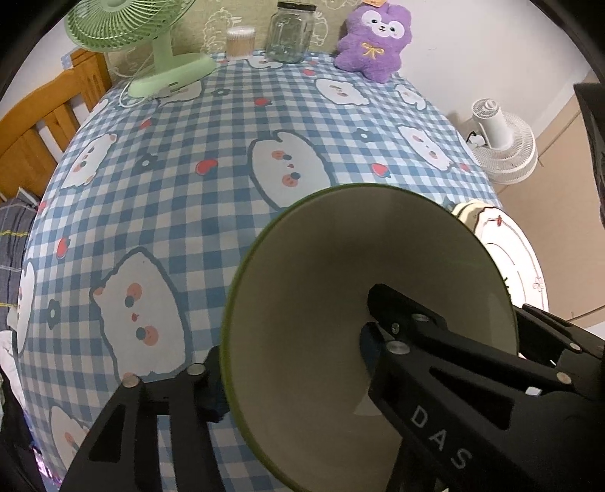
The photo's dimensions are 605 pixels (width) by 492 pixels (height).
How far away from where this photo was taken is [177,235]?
168 millimetres

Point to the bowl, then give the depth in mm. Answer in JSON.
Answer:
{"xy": [340, 302], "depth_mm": 116}

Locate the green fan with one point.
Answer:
(164,58)

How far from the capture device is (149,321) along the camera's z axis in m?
0.140

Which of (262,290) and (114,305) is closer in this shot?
(262,290)

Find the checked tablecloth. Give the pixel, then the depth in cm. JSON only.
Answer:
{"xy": [211, 159], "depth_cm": 20.2}

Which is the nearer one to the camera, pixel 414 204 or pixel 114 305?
pixel 414 204

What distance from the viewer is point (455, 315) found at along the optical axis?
105mm

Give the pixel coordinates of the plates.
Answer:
[510,257]

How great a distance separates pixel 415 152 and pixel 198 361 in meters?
0.345

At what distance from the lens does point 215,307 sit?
0.155m

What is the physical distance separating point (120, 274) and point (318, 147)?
232 millimetres

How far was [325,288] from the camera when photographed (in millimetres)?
111

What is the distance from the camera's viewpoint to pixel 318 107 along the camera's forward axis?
269 mm

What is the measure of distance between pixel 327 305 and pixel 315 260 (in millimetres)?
25

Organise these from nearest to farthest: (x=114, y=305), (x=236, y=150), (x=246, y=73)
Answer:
(x=114, y=305) < (x=236, y=150) < (x=246, y=73)

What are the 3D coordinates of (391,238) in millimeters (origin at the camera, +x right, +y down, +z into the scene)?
(43, -13, 109)

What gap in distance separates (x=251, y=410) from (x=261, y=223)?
0.150m

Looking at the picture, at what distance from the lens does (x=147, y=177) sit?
18.3 cm

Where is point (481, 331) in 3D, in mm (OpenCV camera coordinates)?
(91, 35, 91)

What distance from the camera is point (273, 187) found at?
0.661ft
